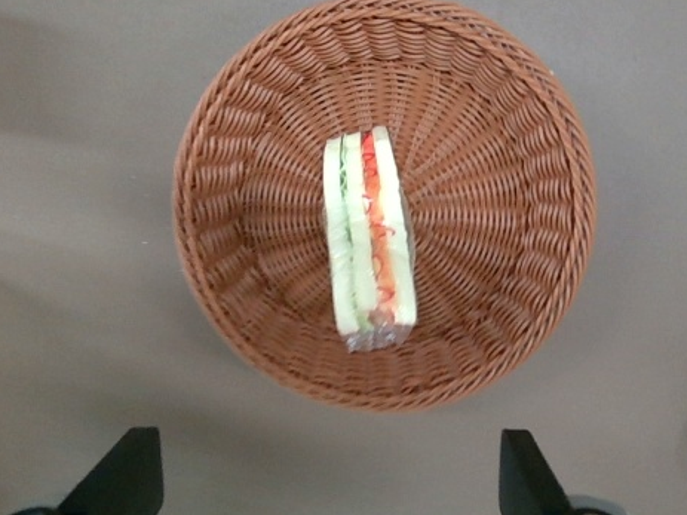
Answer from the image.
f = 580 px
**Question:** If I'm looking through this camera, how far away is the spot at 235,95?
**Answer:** 15.5 in.

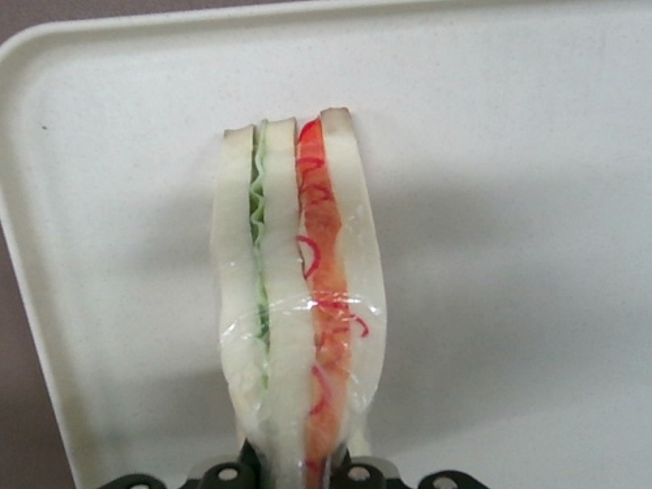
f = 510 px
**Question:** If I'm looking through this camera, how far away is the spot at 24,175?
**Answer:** 7.5 in.

